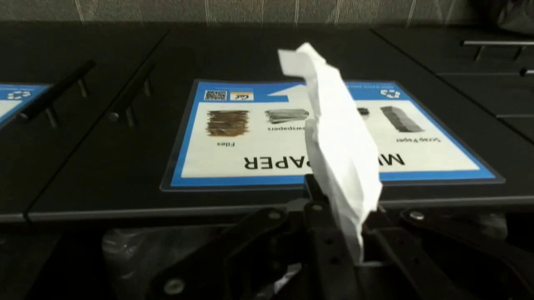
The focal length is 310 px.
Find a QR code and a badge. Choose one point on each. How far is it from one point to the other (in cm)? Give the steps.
QR code: pixel (215, 94), depth ≈ 40.0 cm
Badge: pixel (242, 96), depth ≈ 39.7 cm
Difference in the image plane ≈ 3.5 cm
Depth difference = 40.0 − 39.7 = 0.3 cm
Distance = √(difference in the image plane² + depth difference²) = √(3.5² + 0.3²) = 3.5 cm
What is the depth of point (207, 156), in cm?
28.5
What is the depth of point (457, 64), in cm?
53.8
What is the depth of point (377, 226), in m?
0.110
